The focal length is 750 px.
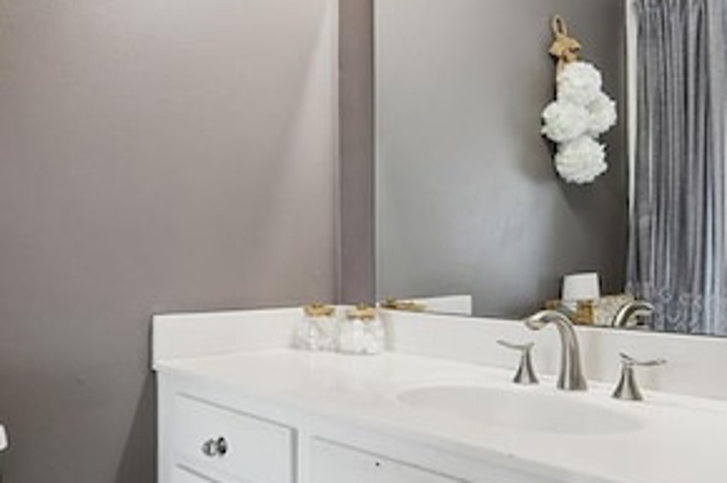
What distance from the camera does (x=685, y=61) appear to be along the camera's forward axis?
1.40 metres

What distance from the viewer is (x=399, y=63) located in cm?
192

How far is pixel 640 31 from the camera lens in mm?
1448

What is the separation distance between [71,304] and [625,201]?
1164 mm

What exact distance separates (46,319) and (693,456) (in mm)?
1241

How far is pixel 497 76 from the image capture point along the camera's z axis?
1.71 meters

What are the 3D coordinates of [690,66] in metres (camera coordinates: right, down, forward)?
(0.59, -0.32, 1.40)

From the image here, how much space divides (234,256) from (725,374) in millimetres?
1112

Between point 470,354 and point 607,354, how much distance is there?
0.35 meters

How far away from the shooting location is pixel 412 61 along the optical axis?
6.21 ft

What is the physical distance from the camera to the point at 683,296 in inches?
54.3

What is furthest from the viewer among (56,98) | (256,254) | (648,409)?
(256,254)

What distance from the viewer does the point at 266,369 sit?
159 cm

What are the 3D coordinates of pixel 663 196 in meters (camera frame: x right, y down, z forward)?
(0.56, -0.08, 1.43)

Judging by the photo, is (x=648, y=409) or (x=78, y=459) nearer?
(x=648, y=409)

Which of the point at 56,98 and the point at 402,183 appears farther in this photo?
the point at 402,183

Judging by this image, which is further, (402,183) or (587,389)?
(402,183)

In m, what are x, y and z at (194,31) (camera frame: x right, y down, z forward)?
(-0.41, -0.50, 1.79)

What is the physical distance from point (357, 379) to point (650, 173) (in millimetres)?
693

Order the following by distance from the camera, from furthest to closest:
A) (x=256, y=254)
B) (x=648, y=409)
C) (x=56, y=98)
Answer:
(x=256, y=254), (x=56, y=98), (x=648, y=409)

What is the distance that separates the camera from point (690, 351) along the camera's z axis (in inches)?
52.6

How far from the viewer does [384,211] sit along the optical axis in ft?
6.39

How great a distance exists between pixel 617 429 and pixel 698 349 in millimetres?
228
